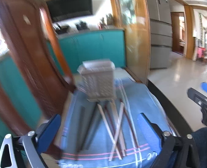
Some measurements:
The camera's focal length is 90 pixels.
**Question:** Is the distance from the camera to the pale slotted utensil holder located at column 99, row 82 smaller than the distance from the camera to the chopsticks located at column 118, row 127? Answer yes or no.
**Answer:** no

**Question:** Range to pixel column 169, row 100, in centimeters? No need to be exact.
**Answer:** 94cm

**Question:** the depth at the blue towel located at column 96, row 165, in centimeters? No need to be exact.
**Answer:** 18cm

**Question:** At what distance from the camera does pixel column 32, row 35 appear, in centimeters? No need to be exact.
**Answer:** 21cm

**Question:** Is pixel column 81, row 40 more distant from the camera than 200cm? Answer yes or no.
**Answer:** no

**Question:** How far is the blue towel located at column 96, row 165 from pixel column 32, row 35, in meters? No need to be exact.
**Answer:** 0.43m

